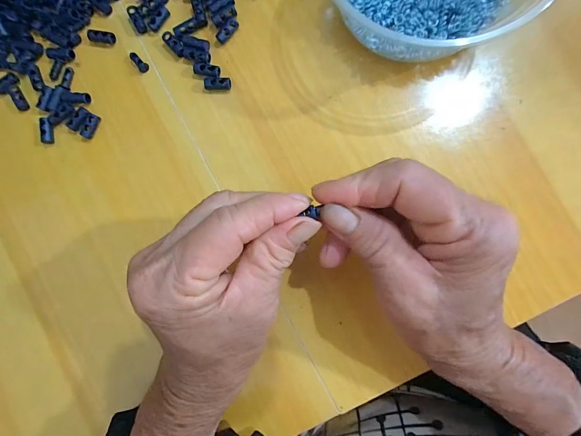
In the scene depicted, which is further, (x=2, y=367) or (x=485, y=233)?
(x=2, y=367)

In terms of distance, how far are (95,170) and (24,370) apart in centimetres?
16.2

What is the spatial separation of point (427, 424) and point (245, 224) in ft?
0.76

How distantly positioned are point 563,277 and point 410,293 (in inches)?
5.69

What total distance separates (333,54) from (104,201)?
0.643ft

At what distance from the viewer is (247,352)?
0.15 metres

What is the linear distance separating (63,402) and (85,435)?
29 mm

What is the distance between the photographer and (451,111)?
0.21 m

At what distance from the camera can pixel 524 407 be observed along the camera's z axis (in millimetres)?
157

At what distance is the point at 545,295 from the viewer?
20.5 cm

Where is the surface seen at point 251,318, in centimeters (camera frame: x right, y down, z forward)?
(-1.8, 4.7, 14.5)

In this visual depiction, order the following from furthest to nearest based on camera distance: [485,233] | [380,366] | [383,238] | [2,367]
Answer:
[2,367]
[380,366]
[383,238]
[485,233]

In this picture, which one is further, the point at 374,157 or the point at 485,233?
the point at 374,157

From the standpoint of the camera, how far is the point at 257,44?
22.5 centimetres

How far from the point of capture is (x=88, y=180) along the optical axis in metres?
0.23

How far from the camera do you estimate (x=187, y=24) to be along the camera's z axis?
0.23m

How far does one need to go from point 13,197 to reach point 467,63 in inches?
13.47

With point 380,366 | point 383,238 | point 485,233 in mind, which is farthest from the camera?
point 380,366

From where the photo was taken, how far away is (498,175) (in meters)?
0.21

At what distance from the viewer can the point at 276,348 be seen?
8.67 inches

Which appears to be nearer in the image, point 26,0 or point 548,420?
point 548,420

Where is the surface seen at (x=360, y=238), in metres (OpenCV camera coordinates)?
(0.034, 0.010, 0.151)

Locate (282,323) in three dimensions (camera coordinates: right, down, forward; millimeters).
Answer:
(-6, 74, 219)
